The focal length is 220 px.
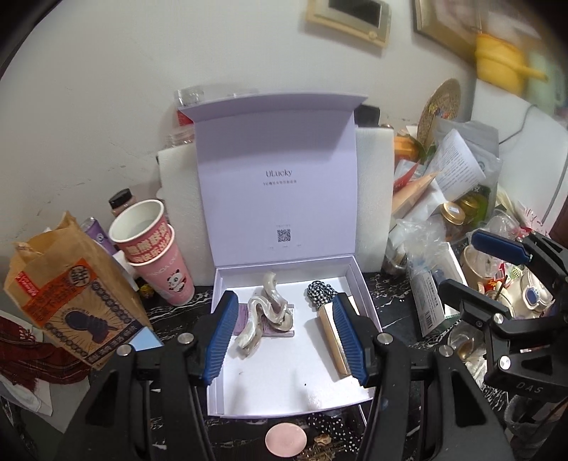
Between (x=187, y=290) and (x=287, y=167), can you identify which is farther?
(x=187, y=290)

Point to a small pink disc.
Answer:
(286, 440)

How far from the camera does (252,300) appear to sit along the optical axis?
11.57 inches

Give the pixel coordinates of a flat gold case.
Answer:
(332, 335)

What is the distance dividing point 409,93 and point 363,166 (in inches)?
19.44

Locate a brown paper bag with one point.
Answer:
(64, 301)

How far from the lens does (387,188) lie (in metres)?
0.29

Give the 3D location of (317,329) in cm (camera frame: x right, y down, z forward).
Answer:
(5.3, 13.7, 31.0)

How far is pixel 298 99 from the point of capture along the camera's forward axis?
223 millimetres

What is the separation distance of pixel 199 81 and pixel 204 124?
7.64 inches

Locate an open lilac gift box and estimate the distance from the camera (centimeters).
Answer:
[227,397], 23.5 centimeters

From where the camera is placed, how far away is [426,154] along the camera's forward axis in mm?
434

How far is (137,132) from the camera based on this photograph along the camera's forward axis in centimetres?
35.0

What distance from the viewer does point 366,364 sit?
6.5 cm

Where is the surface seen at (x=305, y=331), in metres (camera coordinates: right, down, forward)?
(0.034, 0.139, 0.309)

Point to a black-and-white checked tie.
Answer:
[320,294]

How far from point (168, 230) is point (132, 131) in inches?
11.08

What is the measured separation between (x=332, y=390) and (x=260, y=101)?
38.2 cm

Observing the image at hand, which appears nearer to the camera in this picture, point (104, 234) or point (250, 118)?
point (250, 118)

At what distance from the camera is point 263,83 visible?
15.06 inches

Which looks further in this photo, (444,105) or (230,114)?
(444,105)

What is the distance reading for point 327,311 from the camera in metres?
0.27
